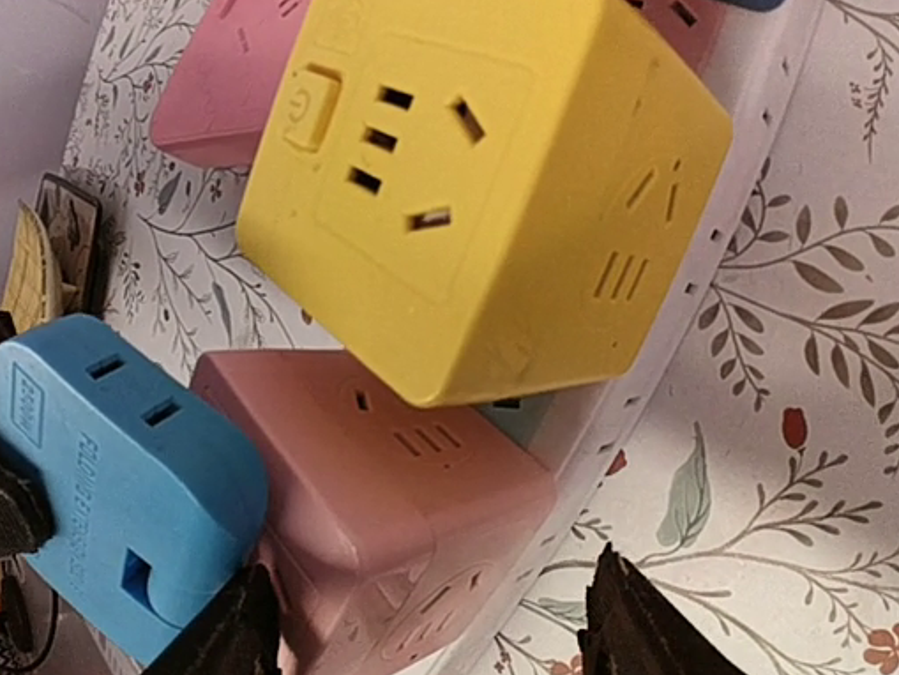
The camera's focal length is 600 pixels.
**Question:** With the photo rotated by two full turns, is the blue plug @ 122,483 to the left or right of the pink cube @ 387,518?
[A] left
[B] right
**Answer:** [A]

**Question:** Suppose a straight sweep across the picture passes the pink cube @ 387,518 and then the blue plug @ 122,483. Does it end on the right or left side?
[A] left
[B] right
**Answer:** [A]

